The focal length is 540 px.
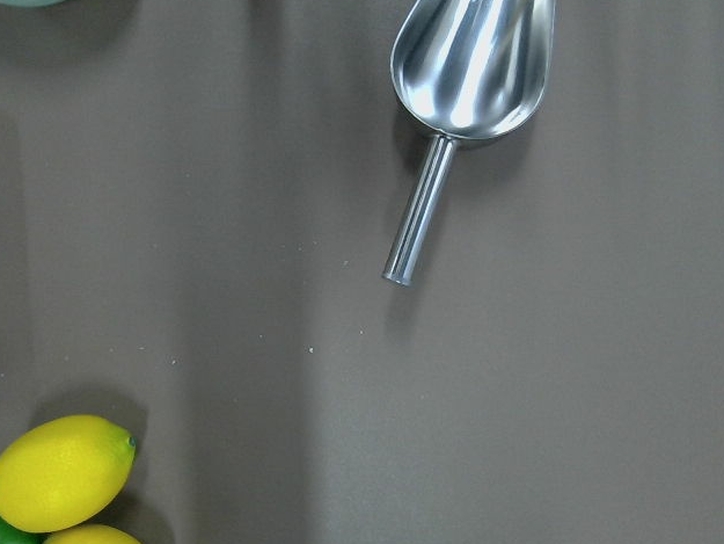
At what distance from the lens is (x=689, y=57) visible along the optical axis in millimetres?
373

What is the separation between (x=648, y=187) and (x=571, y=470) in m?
0.206

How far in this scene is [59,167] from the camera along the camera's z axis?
1.256 feet

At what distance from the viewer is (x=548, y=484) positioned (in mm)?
380

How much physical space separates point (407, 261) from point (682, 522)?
0.907 ft

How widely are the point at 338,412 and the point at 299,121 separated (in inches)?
8.21

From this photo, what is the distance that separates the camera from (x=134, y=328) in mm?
384

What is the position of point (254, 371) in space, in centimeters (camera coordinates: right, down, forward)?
(-7.7, 7.1, 38.2)

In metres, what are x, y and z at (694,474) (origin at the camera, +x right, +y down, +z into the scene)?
(0.234, 0.143, 0.377)

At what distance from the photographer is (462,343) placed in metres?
0.379

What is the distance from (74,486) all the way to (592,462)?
1.128ft

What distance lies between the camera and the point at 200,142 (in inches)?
14.99

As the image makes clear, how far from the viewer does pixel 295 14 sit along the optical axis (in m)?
0.378

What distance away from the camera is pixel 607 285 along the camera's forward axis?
37.7cm

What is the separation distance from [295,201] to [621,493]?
0.309 meters

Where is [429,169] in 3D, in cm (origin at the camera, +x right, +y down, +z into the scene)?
(4.1, -6.3, 32.9)

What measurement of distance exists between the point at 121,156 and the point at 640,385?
40.2 centimetres

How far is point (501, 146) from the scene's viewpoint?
37.7 cm
